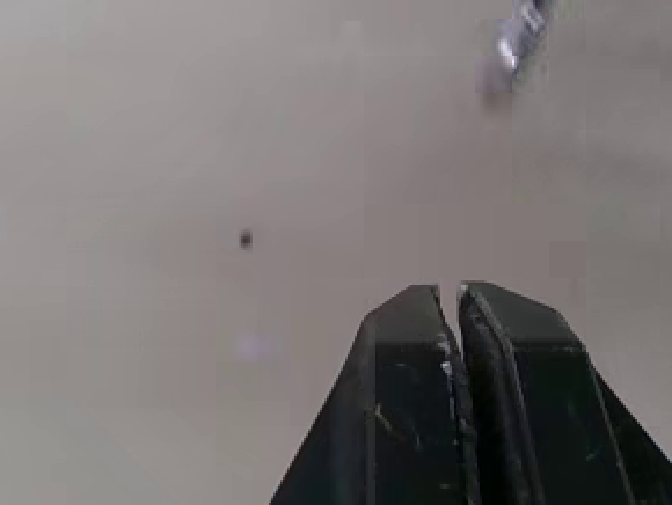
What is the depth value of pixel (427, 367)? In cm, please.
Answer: approx. 7.4 centimeters
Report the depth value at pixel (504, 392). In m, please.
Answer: approx. 0.072 meters
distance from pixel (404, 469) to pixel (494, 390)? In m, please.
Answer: approx. 0.013 meters
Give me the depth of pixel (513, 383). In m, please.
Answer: approx. 0.072 meters
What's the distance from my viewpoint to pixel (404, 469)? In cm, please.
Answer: approx. 6.5 centimeters
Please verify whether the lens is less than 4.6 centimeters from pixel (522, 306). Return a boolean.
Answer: false
